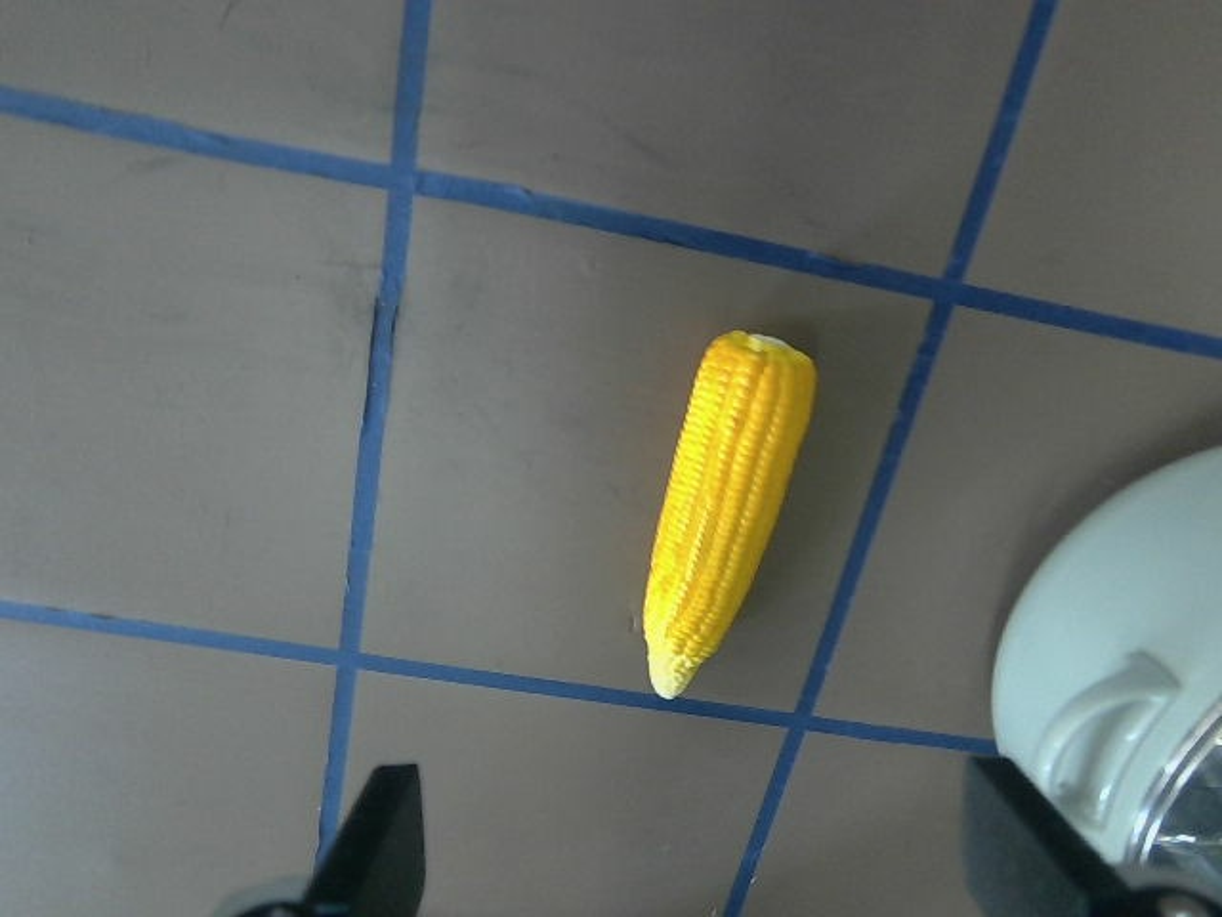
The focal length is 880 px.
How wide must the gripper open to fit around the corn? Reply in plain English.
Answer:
1.9 in wide.
